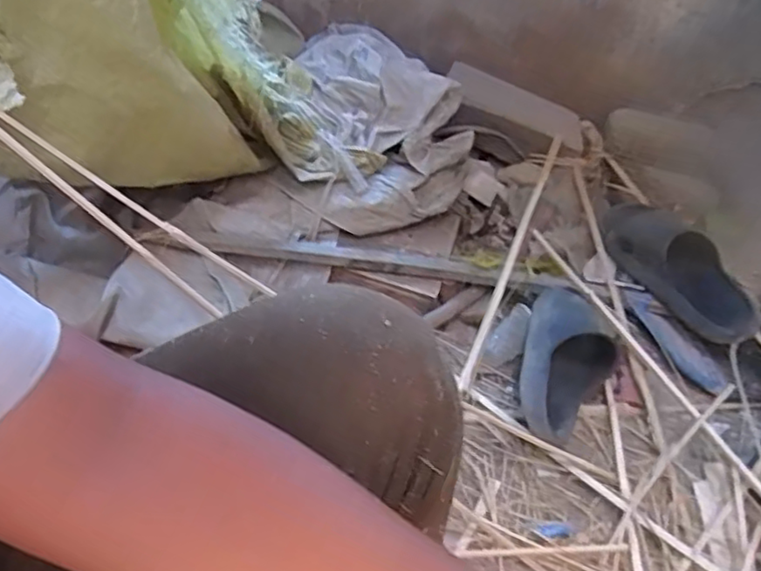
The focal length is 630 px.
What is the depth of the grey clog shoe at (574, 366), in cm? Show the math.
Edges: (581, 296), (550, 443)
Real size across the line of sight ≈ 20.3 cm
Size in pixels = √((581 - 550)² + (443 - 296)²) = 150 px
Distance = focal length · real size / size in pixels = 630 · 20.3 / 150 = 85.3 cm
